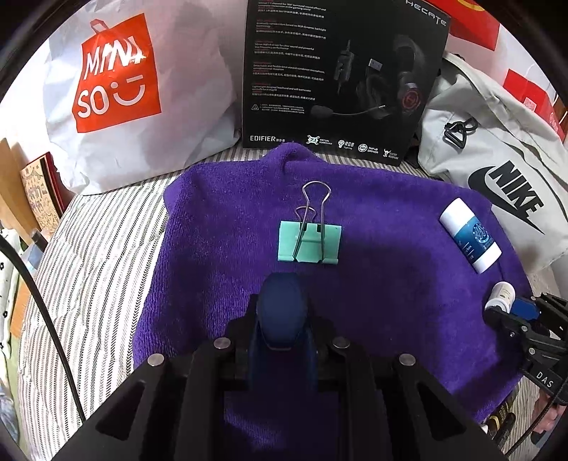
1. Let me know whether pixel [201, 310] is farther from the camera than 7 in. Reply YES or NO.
NO
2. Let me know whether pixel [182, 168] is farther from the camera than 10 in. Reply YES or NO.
NO
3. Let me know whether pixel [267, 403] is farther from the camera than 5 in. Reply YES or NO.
NO
